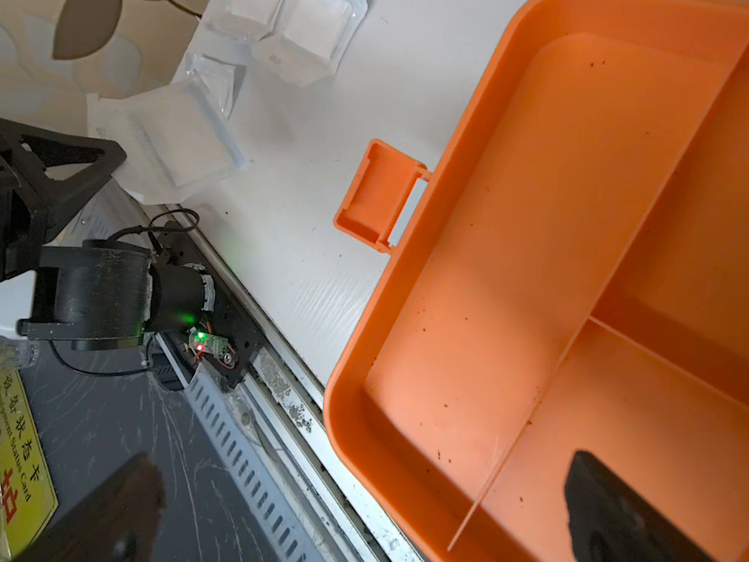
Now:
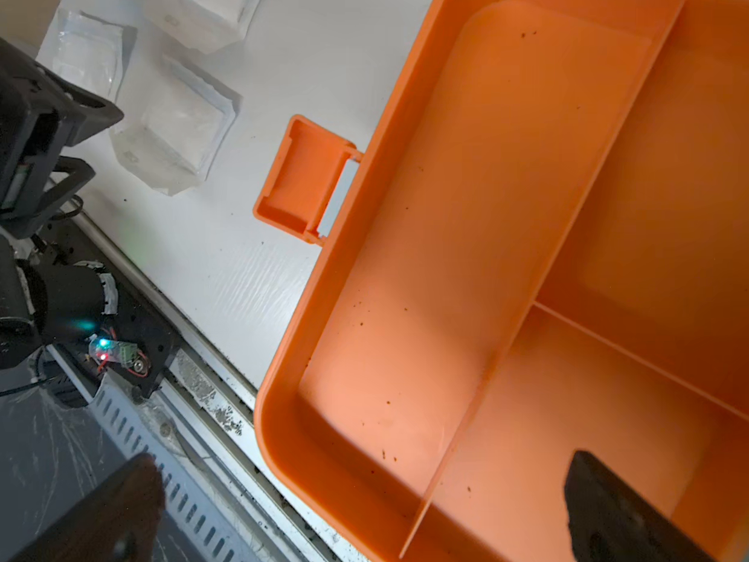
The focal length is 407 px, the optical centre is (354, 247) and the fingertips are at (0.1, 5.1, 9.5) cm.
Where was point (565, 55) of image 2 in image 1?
[640, 83]
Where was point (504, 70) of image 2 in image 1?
[577, 97]
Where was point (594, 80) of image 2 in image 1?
[669, 107]
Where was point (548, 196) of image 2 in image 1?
[612, 217]
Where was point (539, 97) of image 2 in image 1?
[610, 123]
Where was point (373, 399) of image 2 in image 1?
[432, 401]
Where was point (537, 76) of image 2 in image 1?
[609, 103]
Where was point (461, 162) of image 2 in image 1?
[529, 183]
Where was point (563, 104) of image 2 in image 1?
[634, 130]
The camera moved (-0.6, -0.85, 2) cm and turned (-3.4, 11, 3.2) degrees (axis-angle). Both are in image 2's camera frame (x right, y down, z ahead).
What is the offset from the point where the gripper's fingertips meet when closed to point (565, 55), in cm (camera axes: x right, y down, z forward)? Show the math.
Match in image 1: (640, 83)
Lens distortion: small
With the camera's turn undone = (640, 83) rotated by (3.4, -11, -3.2) degrees = (532, 60)
Shift in x = 532 - 565 = -33 px
Pixels from centre = 532 - 354 = 178 px
Depth = (focal length * move right - pixels from centre * move ahead) / shift = (407 * (-0.6) - 178 * 2) / (-33) = (-244.2 - 356) / (-33) = -600.2 / (-33) = 18.2 cm
Right of the camera ~ 9.4 cm
Down from the camera ~ -8.0 cm
From the fingertips = (right, down, depth) - fingertips = (9.4, -8.0, 18.2) - (0.1, 5.1, 9.5) = (9.3, -13.1, 8.7) cm
Would closing now pinch that exact spot? no
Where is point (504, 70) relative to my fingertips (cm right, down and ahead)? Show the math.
Match in image 1: (577, 97)
Lens distortion: small
With the camera's turn undone = (577, 97) rotated by (3.4, -11, -3.2) degrees = (479, 72)
Shift in x = 479 - 504 = -25 px
Pixels from centre = 479 - 354 = 125 px
Depth = (focal length * move right - pixels from centre * move ahead) / shift = (407 * (-0.6) - 125 * 2) / (-25) = (-244.2 - 250) / (-25) = -494.2 / (-25) = 19.8 cm
Right of the camera ~ 7.3 cm
Down from the camera ~ -8.0 cm
From the fingertips = (right, down, depth) - fingertips = (7.3, -8.0, 19.8) - (0.1, 5.1, 9.5) = (7.2, -13.1, 10.3) cm
Would closing now pinch that exact spot? no
